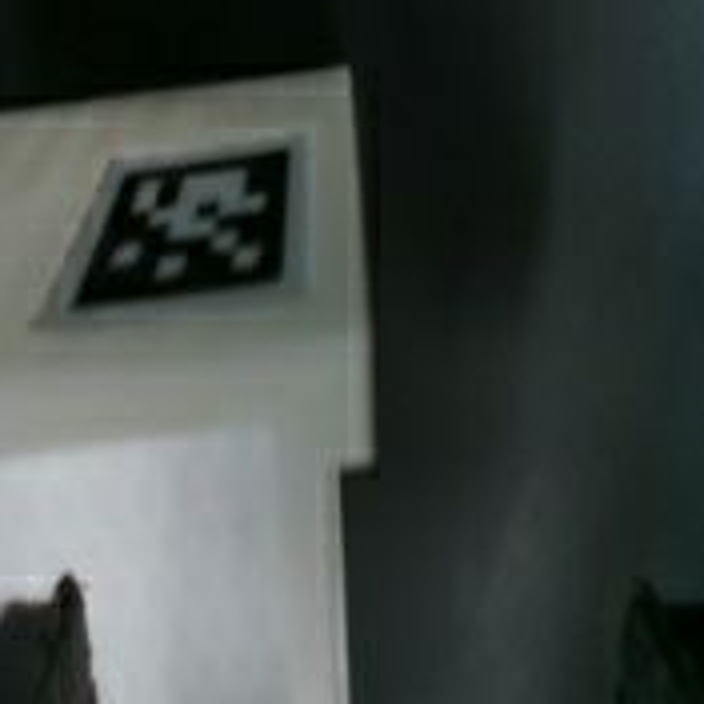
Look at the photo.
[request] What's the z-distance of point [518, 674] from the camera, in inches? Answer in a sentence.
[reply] Along the camera's viewing axis, point [518, 674] is 5.0 inches out.
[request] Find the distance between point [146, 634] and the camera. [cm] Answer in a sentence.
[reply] The camera sees point [146, 634] at a depth of 11.7 centimeters.
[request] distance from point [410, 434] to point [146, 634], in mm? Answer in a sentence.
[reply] The actual distance between point [410, 434] and point [146, 634] is close to 53 millimeters.
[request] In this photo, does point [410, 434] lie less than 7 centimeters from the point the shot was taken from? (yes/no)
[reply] No.
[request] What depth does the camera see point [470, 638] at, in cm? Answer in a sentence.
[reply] From the lens, point [470, 638] is about 12.4 centimeters away.
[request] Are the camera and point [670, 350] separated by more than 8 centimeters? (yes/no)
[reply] Yes.
